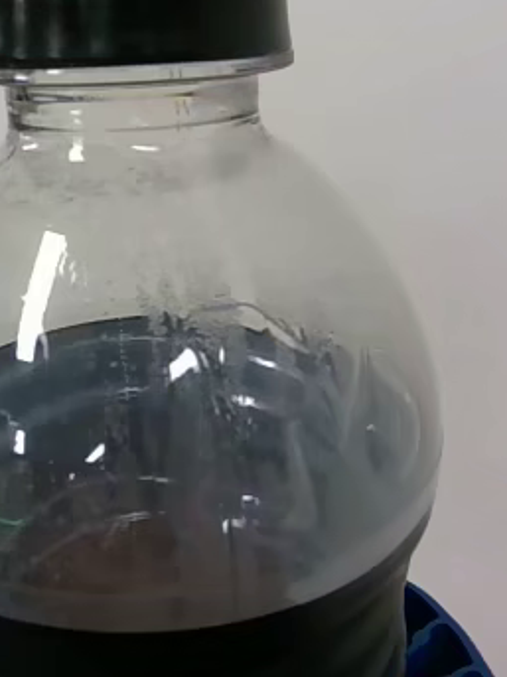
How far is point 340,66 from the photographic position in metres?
0.286

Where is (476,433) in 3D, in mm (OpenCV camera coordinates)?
(86, 37, 313)

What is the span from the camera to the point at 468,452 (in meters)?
0.319

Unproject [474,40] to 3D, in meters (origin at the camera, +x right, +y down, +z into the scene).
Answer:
(0.070, -0.096, 0.258)

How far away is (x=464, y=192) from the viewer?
10.97 inches

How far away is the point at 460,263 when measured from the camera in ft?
0.949

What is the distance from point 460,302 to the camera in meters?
0.295

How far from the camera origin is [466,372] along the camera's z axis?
305 mm

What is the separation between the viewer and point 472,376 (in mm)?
304

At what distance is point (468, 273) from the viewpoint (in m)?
0.289

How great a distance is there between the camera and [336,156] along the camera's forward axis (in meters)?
0.300
